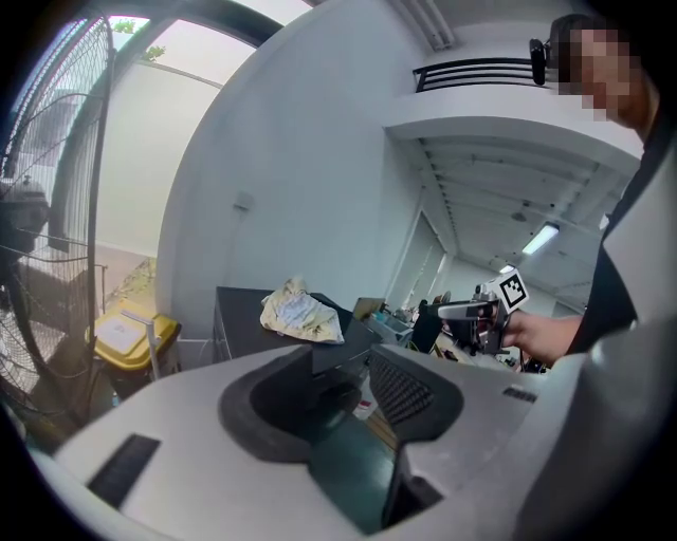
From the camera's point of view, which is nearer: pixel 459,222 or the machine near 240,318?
the machine near 240,318

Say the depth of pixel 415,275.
about 3.37 m

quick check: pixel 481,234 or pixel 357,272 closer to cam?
pixel 357,272

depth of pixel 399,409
about 0.06 m

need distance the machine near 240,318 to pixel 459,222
about 4.00 m

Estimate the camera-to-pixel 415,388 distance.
about 0.06 m

